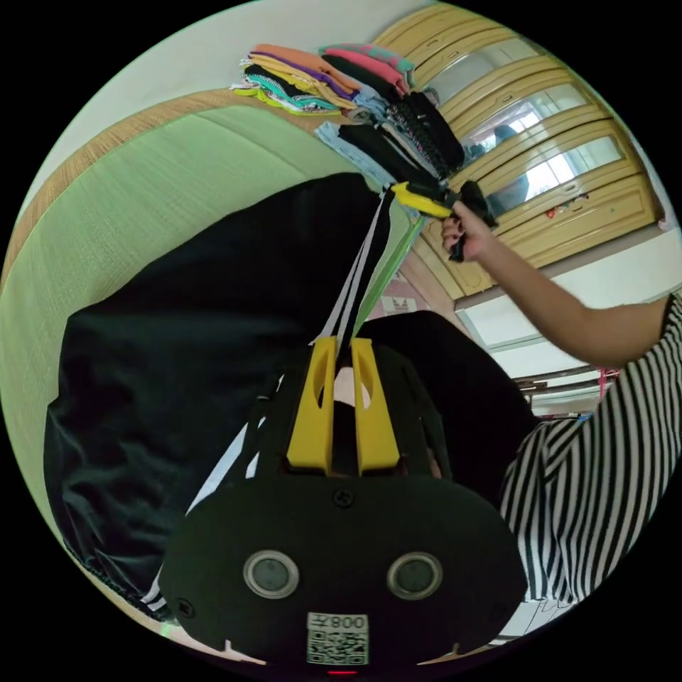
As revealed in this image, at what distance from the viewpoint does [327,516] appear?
4.3 centimetres
